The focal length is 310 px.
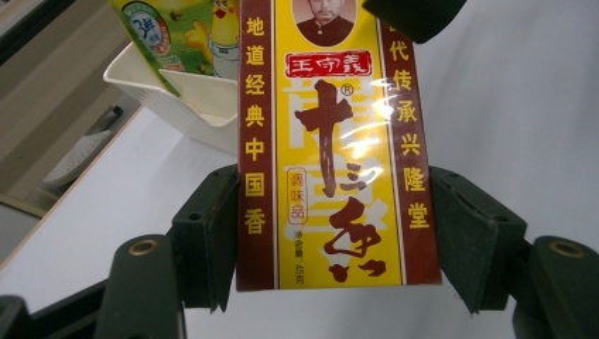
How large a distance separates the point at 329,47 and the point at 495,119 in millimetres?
146

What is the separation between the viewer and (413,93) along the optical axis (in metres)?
0.087

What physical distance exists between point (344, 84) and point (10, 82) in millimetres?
1386

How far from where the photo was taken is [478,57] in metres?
0.216

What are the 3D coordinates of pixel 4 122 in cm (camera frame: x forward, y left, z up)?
(103.4, 100.2, 16.1)

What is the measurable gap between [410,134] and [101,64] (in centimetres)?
145.7

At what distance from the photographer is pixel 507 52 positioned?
0.207 meters

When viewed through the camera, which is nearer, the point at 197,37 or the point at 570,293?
the point at 570,293

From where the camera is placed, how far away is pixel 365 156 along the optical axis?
8.4cm

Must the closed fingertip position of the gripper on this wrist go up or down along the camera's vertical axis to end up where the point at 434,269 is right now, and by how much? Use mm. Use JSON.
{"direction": "down", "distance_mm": 18}

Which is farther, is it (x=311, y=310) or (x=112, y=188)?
(x=112, y=188)

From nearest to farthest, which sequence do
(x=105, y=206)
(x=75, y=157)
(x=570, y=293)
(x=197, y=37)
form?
(x=570, y=293) < (x=197, y=37) < (x=105, y=206) < (x=75, y=157)

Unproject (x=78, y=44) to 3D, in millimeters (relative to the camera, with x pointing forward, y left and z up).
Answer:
(1141, 832, 470)

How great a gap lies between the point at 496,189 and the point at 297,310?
127 mm

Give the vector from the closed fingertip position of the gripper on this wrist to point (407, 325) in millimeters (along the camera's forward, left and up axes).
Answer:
(33, -42, -68)

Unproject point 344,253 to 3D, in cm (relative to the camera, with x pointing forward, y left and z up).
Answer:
(7.9, -1.1, -2.1)

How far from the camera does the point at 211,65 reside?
0.833 feet

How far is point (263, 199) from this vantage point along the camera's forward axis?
8.2 cm

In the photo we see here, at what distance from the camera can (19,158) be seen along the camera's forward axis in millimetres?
1082

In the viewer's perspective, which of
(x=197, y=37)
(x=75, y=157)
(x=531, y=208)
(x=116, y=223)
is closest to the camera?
(x=531, y=208)

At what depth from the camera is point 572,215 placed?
0.143m

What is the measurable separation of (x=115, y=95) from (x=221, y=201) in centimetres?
145.6

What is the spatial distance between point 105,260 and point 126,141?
16.1cm

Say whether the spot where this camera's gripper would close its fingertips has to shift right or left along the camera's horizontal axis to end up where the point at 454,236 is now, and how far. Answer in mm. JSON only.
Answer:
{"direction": "right", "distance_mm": 28}

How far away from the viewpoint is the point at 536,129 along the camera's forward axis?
0.562ft

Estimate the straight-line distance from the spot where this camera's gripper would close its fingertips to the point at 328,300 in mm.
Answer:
86
